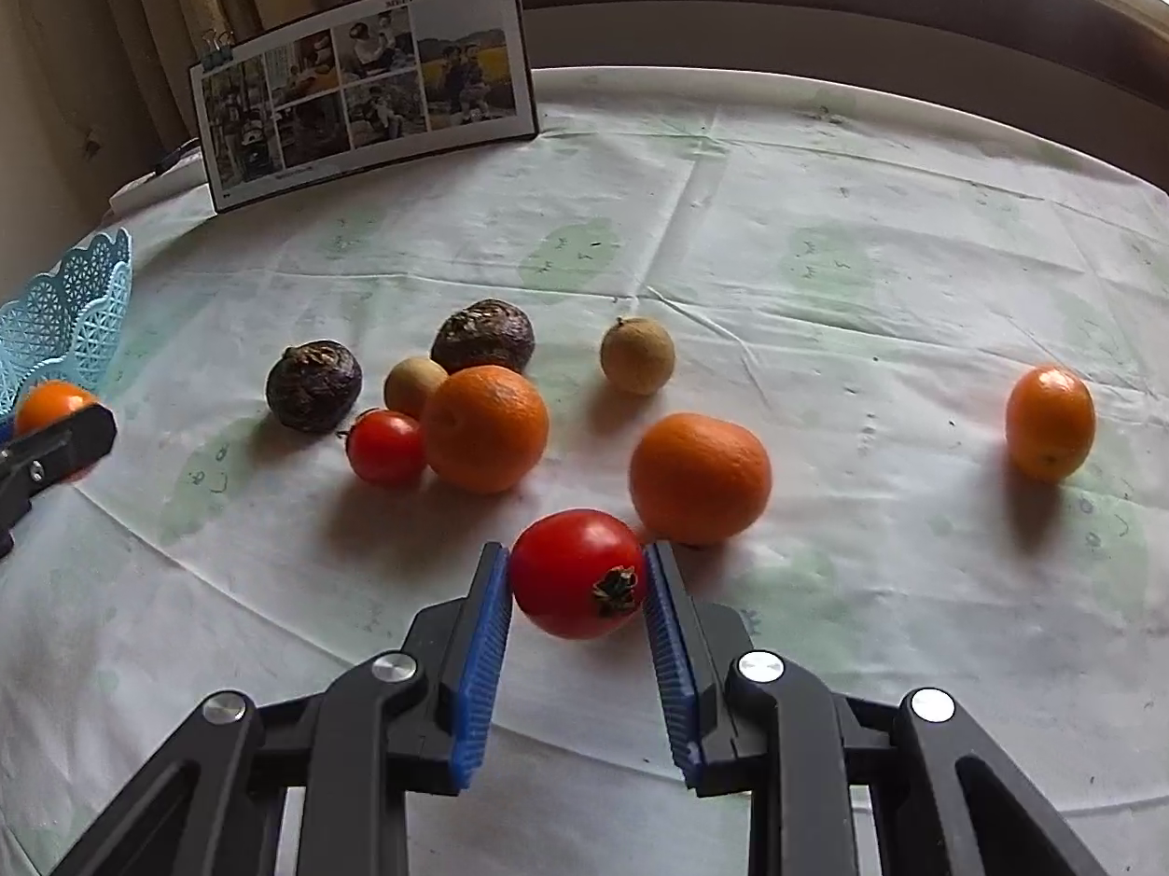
[request] Work out how far the small oval orange fruit seen at (x=1050, y=409) is from the camera's viewpoint. Answer in a sentence.
[reply] It's about 14 centimeters away.
[request] 4 centimeters: is the red tomato seen at (x=579, y=564) wider than that?
[reply] no
[request] how far the small oval orange fruit seen at (x=1050, y=409) from the red tomato seen at (x=579, y=564)
Tell me briefly.
[reply] Best guess: 16 centimeters.
